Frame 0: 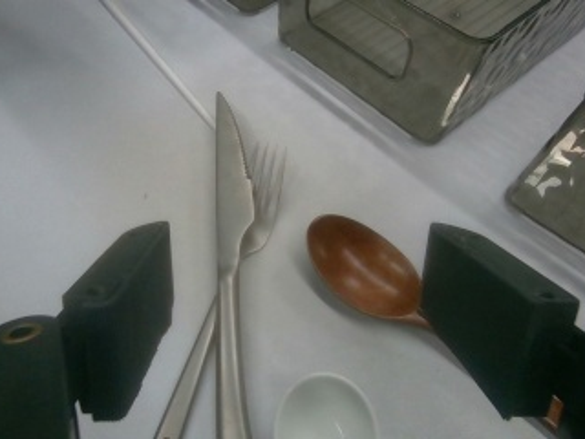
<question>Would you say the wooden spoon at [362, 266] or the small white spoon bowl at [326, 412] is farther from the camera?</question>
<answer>wooden spoon</answer>
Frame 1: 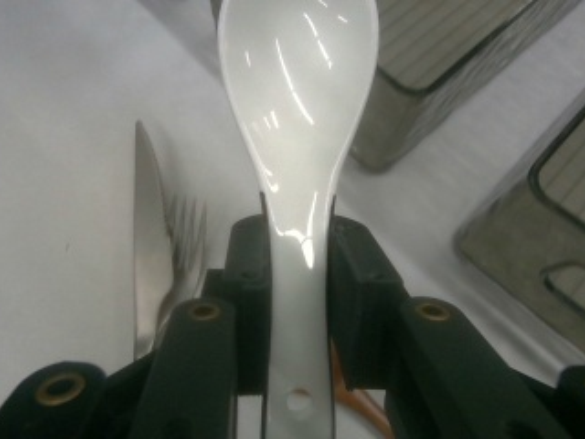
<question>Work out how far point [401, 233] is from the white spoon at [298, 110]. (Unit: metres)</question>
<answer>0.152</answer>
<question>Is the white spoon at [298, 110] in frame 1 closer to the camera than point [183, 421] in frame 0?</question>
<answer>yes</answer>
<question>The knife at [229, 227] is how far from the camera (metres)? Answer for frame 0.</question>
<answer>0.208</answer>
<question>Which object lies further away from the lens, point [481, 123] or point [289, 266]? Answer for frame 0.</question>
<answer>point [481, 123]</answer>
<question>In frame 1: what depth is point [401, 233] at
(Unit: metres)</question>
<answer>0.221</answer>
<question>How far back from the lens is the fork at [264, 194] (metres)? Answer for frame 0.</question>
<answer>0.235</answer>
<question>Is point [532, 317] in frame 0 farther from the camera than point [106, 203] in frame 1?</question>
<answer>no</answer>
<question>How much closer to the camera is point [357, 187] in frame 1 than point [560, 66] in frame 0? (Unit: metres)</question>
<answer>0.077</answer>
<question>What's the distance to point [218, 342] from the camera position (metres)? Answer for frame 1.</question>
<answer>0.061</answer>
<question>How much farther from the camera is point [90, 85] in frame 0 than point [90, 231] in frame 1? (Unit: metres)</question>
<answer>0.061</answer>
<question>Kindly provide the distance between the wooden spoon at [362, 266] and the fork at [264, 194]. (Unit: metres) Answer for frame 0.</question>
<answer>0.074</answer>
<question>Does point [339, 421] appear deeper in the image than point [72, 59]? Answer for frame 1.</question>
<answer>no</answer>
